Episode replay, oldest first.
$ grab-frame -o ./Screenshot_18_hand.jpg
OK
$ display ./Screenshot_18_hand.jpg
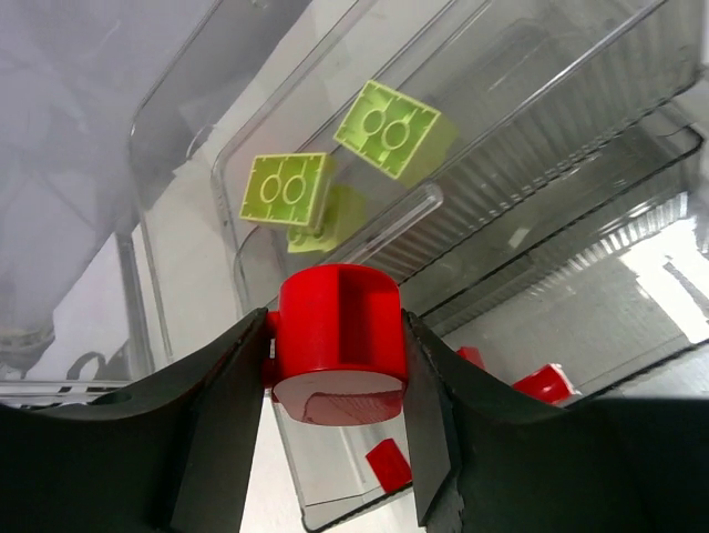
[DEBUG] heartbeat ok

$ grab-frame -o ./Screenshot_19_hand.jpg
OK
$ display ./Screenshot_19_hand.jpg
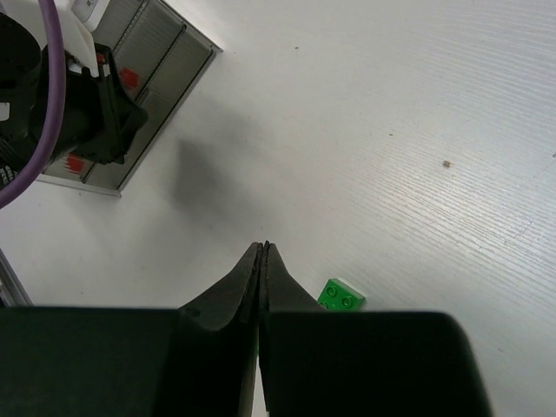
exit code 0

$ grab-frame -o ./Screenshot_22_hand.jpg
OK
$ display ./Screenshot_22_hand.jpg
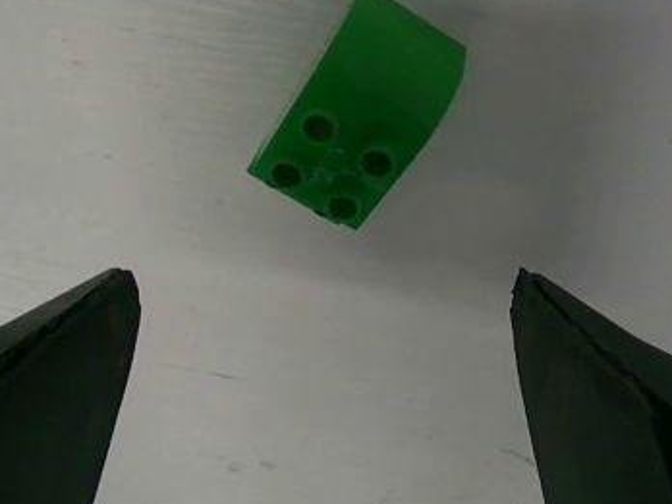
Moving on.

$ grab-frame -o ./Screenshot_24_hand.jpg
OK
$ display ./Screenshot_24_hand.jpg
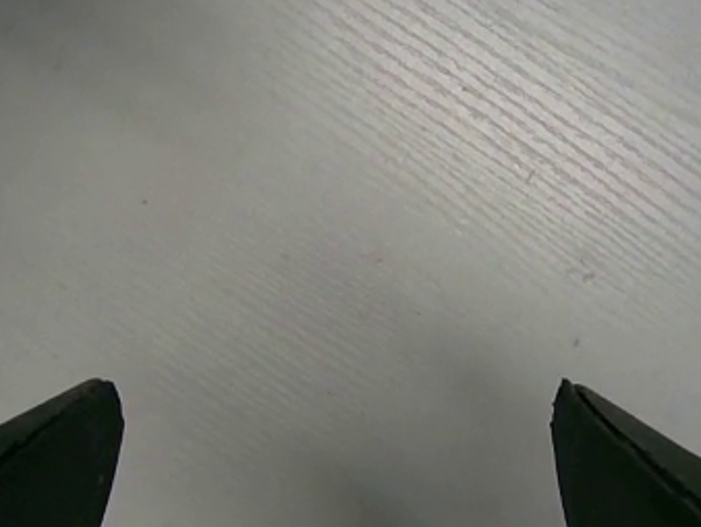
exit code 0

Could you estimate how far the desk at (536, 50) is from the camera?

It's roughly 28.5 cm from the lens.

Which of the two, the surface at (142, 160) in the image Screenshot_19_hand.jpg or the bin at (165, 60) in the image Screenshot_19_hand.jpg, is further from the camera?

The farther one is the surface at (142, 160) in the image Screenshot_19_hand.jpg.

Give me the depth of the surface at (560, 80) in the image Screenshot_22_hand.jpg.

Depth: 19.0 cm.

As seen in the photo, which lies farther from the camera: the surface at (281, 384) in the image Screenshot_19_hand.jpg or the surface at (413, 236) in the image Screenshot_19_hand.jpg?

The more distant is the surface at (413, 236) in the image Screenshot_19_hand.jpg.

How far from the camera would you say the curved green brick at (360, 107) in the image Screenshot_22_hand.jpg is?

Its depth is about 17.3 cm.

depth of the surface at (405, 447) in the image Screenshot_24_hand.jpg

Estimated at 29.7 cm.

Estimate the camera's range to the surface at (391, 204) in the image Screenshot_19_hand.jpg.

30.2 cm.

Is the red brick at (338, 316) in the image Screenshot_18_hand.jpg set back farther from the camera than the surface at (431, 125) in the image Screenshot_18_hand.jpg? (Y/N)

N

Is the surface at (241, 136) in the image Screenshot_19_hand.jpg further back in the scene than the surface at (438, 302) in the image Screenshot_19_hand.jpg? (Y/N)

Y

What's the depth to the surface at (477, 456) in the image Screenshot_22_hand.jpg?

About 29.1 cm.

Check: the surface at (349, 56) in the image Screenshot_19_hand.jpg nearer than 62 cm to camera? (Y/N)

Y

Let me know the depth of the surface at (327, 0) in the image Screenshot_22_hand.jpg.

Roughly 18.8 cm from the viewpoint.

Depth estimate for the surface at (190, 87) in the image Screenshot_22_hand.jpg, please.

About 21.2 cm.

